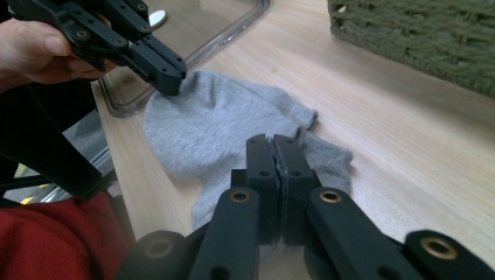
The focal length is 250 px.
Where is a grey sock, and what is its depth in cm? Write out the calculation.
Location: (200, 125)
Endpoints: (159, 159), (314, 120)
Span in the image = √((314 - 159)² + (159 - 120)²) = 160 px
True span ≈ 10.1 cm
Depth = focal length × true span / span in the image = 250 × 10.1 / 160 = 15.8 cm
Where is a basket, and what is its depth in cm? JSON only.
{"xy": [433, 34], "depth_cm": 12.9}
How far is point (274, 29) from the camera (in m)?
0.23
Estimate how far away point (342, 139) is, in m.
0.14
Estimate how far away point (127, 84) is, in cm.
27.4
